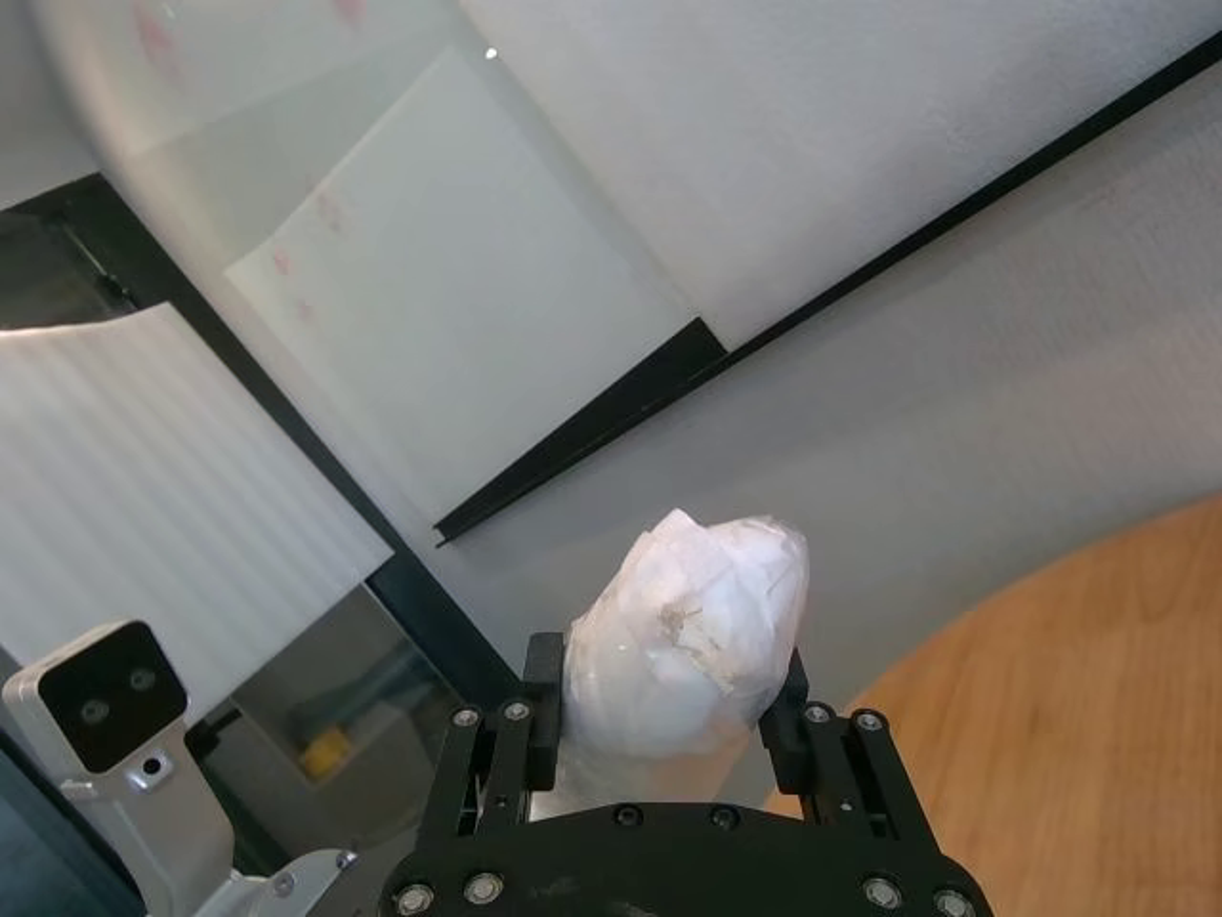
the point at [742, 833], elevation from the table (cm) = 24
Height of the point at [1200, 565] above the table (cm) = 0
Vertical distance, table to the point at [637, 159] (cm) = 43
